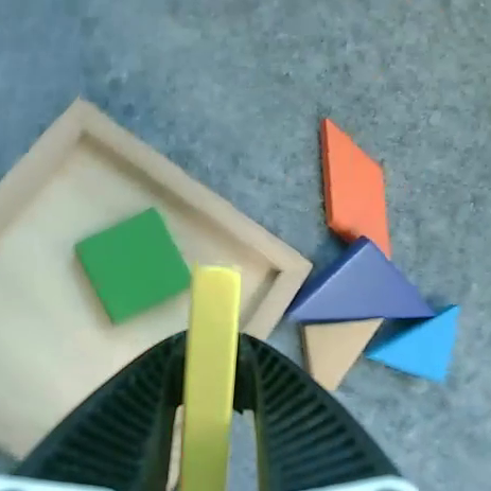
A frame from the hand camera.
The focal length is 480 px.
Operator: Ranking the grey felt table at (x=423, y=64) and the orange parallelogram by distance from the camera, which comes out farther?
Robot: The grey felt table.
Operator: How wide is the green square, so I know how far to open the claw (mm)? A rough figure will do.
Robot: 35 mm.
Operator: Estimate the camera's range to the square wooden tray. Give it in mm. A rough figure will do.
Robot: 184 mm.
